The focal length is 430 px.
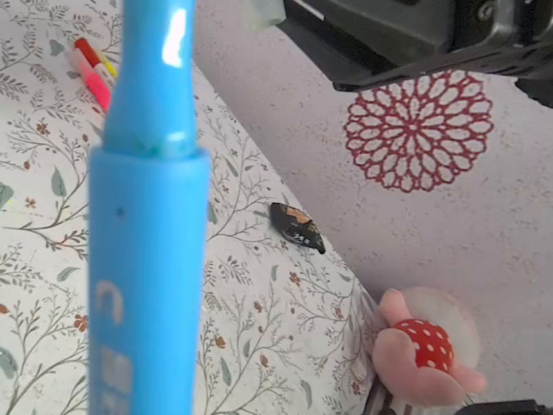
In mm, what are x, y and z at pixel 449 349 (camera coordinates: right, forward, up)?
(191, 597, -159)

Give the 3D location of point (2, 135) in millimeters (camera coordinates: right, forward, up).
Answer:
(-233, 325, 60)

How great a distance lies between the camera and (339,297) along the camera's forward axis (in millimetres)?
622

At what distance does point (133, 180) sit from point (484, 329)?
2.428ft

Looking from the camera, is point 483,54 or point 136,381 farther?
point 483,54

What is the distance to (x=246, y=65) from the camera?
0.73m

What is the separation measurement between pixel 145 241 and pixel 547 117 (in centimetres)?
66.6

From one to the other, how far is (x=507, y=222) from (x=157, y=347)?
2.240 ft

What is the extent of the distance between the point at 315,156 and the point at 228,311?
353 millimetres

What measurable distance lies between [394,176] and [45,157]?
49.9 centimetres

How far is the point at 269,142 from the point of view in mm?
746

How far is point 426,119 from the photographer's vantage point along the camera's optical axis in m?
0.67

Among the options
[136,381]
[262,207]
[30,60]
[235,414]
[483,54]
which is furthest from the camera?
[262,207]

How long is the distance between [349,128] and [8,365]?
57.2 centimetres

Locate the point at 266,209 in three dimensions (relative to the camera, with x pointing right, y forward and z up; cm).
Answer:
(-1.9, 60.3, -0.2)

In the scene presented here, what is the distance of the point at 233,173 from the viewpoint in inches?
23.31

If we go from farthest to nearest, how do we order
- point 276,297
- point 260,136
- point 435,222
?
point 260,136
point 435,222
point 276,297

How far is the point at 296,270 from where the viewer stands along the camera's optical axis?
57.7cm

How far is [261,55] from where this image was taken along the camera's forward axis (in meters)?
0.72

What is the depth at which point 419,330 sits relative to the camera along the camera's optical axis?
587mm

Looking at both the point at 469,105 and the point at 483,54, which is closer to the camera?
the point at 483,54

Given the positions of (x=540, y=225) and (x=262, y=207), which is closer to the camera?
(x=262, y=207)

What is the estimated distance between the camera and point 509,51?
0.20 meters
